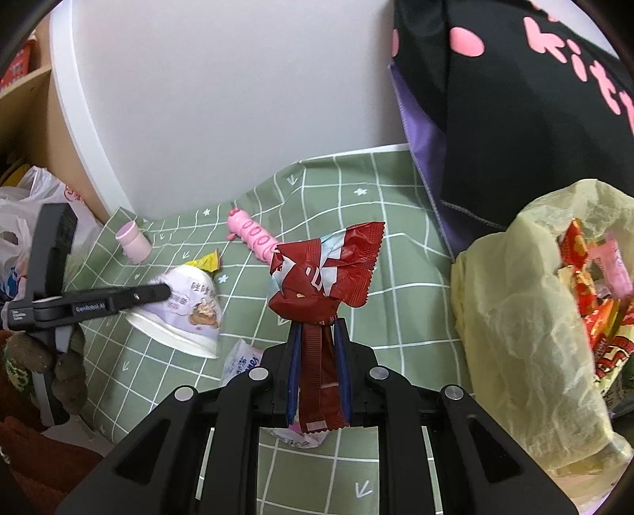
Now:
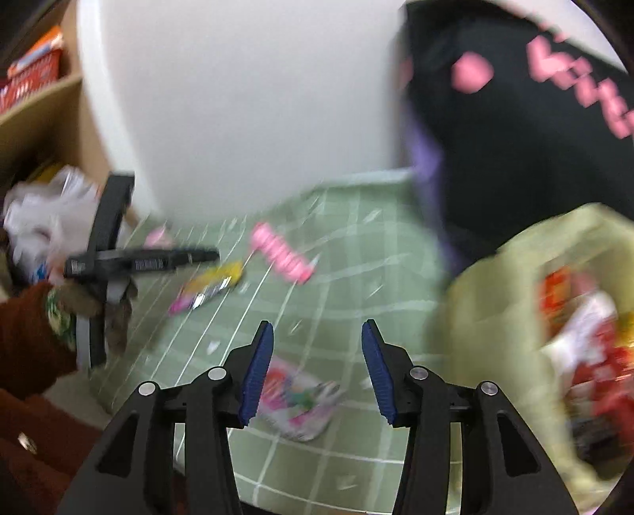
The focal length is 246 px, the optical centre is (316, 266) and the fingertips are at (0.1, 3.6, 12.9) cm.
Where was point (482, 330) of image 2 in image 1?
[499, 311]
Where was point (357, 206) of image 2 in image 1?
[343, 184]
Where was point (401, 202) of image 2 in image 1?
[392, 180]
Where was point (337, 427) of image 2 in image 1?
[341, 433]
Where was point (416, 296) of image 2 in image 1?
[417, 278]
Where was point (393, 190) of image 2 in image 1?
[383, 167]
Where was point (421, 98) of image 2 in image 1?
[412, 70]
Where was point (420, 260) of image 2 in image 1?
[419, 239]
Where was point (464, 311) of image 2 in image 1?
[475, 292]
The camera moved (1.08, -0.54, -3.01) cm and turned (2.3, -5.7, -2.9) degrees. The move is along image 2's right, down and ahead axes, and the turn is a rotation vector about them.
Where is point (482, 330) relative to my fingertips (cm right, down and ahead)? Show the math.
Same point in image 1: (499, 311)
Lens distortion: too large to triangulate
Depth by eye ≈ 12.0 cm
Right of the camera ≈ 10.0 cm
Down from the camera ≈ 3.9 cm
Offset = (right, down, depth) − fingertips = (10.0, 3.9, 12.0) − (0.1, 3.6, 12.9) = (9.9, 0.3, -0.9) cm
Is that point where the fingertips would close? no
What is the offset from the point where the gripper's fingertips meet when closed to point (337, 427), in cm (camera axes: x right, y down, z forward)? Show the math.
Same point in image 1: (341, 433)
Lens distortion: significant, but it mostly cancels in the depth
Without the rotation = (341, 433) rotated by (-2.3, 5.7, 2.9) degrees = (358, 452)
Parallax in y = 452 − 427 = 25 px
Pixels from centre = 452 − 266 = 186 px
Depth = (focal length × move down − pixels from centre × move ahead) / parallax = (246 × (-0.54) − 186 × (-3.01)) / 25 = (-132.84 − (-559.86)) / 25 = 427.02 / 25 = 17.1 cm
Right of the camera ≈ 1.7 cm
Down from the camera ≈ 13.3 cm
Offset = (right, down, depth) − fingertips = (1.7, 13.3, 17.1) − (0.1, 3.6, 12.9) = (1.6, 9.7, 4.2) cm
Is that point where the fingertips would close? no
